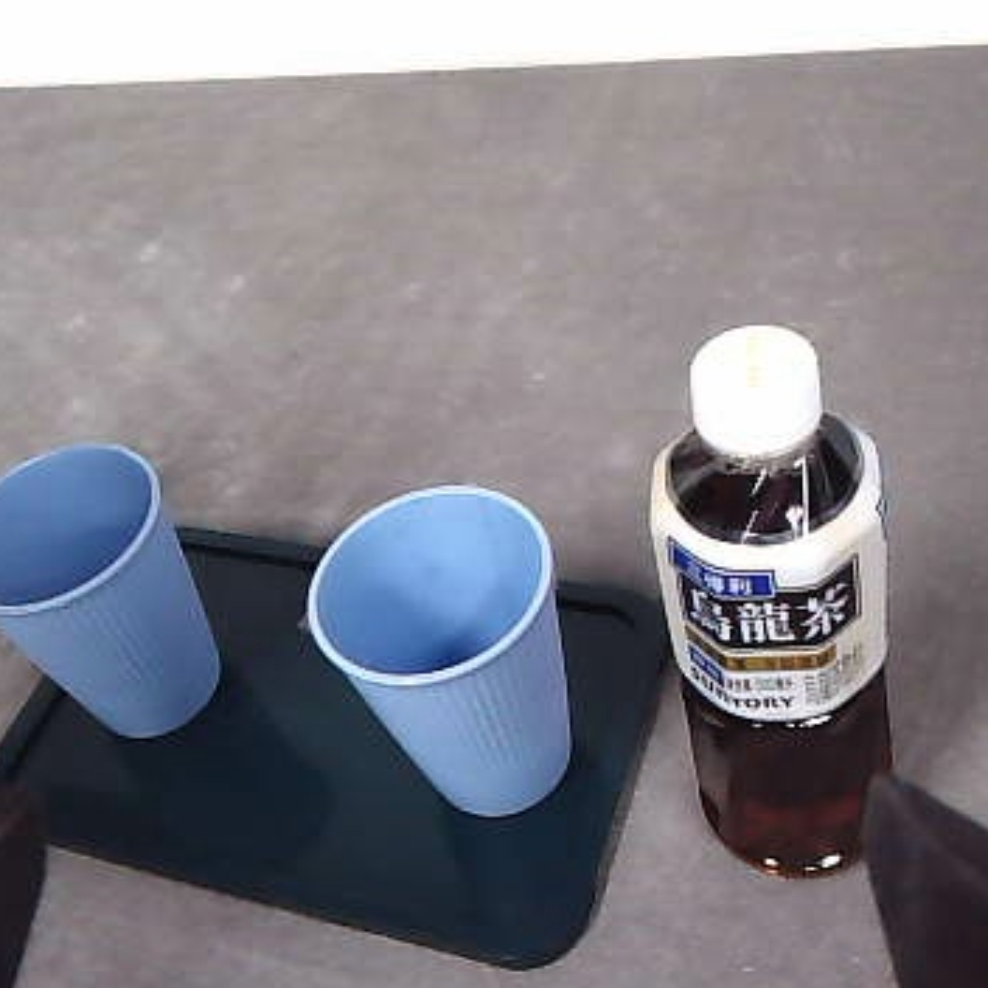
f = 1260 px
According to the wrist camera, the tray located at (x=352, y=835) sits relative to the claw's center line at 21.4 cm down.
Distance from the fingertips to the tea bottle located at (x=773, y=621): 22.4 cm.
With respect to the fingers, the tray located at (x=352, y=835) is located on the left.
The forward offset of the tray located at (x=352, y=835) from the gripper's fingertips along the gripper's axis is 29.9 cm.
